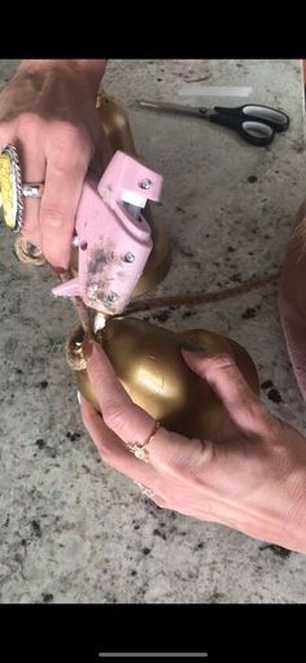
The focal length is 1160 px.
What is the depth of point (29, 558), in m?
0.737
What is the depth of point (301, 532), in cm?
68.2
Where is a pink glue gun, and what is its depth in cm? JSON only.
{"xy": [113, 235], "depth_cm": 64.3}
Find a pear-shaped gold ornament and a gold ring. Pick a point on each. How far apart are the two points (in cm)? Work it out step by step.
Pear-shaped gold ornament: at (164, 373), depth ≈ 68.9 cm
Gold ring: at (143, 446), depth ≈ 65.7 cm
Offset in the image plane ≈ 4.3 cm
Depth offset = 68.9 − 65.7 = 3.2 cm
Distance = √(offset in the image plane² + depth offset²) = √(4.3² + 3.2²) = 5.4 cm
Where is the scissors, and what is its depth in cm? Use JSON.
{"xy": [234, 118], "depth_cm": 94.9}
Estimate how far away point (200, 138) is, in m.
0.956
